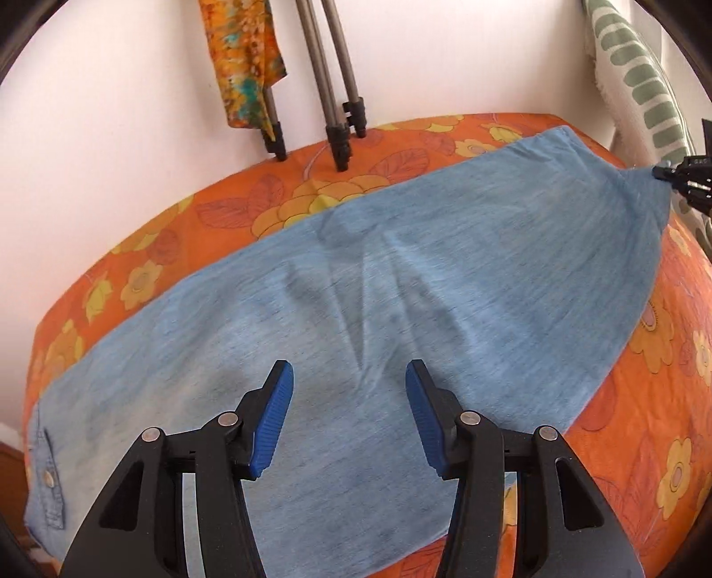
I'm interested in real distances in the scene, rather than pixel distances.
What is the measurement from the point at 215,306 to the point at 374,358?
0.102 m

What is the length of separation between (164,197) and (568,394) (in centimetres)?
43.5

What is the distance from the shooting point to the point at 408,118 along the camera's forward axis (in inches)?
12.81

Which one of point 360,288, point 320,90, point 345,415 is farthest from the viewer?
point 320,90

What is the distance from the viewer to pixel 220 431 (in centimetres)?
6.9

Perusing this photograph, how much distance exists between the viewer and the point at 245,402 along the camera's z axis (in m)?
0.085

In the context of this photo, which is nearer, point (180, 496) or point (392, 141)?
point (180, 496)

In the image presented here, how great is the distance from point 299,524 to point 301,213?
8.89 inches

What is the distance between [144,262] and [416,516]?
0.325m

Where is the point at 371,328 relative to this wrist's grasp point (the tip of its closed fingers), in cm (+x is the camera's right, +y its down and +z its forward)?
(1.0, -1.8, 0.6)

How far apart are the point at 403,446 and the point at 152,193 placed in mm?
368

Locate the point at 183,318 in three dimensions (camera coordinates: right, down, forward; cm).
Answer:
(-10.9, 1.5, 15.5)

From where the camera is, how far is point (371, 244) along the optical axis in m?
0.163

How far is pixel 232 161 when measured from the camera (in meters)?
0.283

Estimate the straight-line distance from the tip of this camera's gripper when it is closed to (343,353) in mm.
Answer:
8

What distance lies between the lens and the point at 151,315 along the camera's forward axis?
0.161 m

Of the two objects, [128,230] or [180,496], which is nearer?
[180,496]

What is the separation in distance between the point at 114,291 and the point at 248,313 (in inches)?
8.75

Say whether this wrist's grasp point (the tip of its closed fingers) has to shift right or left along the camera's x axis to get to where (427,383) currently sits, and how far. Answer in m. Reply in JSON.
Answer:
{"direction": "right", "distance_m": 0.029}

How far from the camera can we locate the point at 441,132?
0.977ft

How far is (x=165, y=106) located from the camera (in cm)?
19.2

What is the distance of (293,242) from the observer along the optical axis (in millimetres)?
174

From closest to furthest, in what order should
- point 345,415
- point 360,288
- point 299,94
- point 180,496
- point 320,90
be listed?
point 180,496 → point 345,415 → point 360,288 → point 320,90 → point 299,94

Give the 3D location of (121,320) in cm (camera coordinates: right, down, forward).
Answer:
(-22.4, 2.4, 19.8)

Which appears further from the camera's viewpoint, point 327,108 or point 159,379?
point 327,108

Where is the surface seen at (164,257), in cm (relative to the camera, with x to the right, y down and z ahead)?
(-19.1, -4.0, 23.3)

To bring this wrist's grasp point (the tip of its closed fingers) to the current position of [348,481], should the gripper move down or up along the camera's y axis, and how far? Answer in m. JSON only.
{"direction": "down", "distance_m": 0.051}
